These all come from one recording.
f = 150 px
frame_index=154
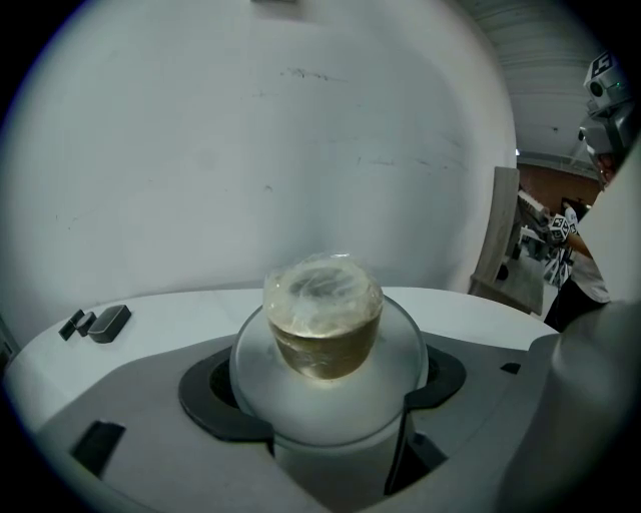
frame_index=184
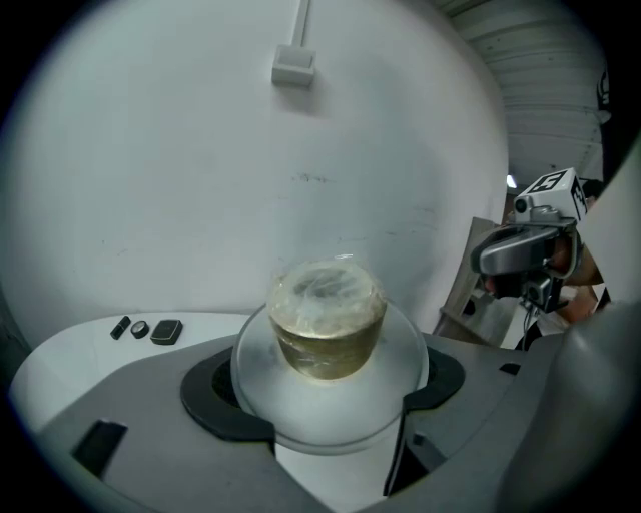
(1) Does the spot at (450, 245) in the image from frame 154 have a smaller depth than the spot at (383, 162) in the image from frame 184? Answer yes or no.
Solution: No
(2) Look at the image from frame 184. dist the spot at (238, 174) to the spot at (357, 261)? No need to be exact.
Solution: 38 centimeters
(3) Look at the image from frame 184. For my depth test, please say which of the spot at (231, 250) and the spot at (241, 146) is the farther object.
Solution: The spot at (231, 250)
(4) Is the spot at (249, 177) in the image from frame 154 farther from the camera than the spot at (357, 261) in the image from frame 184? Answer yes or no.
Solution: No
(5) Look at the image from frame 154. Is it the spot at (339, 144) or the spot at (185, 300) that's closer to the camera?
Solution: The spot at (185, 300)
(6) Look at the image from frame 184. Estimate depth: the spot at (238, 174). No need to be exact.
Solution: 27 centimeters
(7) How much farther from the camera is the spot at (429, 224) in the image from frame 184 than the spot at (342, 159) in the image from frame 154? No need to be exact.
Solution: 29 centimeters
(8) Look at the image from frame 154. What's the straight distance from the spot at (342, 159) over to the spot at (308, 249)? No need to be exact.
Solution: 16 centimeters
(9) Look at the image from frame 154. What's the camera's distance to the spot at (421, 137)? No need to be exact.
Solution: 25 centimeters
